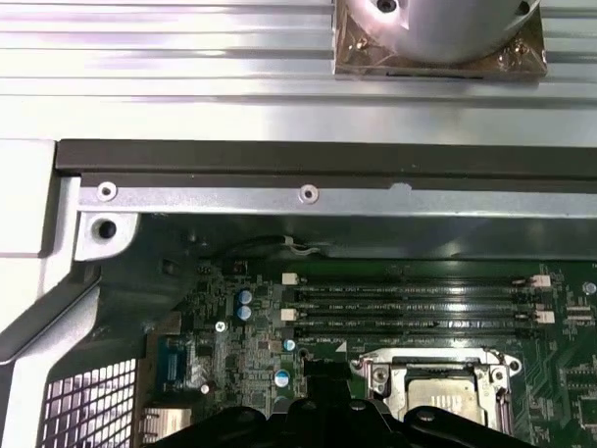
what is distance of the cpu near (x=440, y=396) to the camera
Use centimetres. 22.1
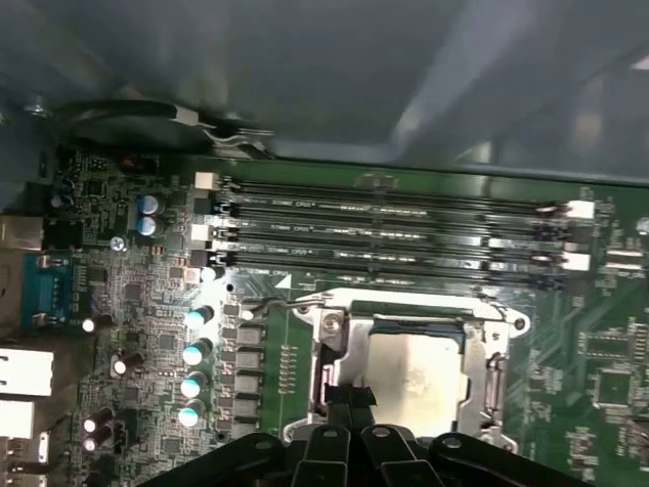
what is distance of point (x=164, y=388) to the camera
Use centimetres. 18.0
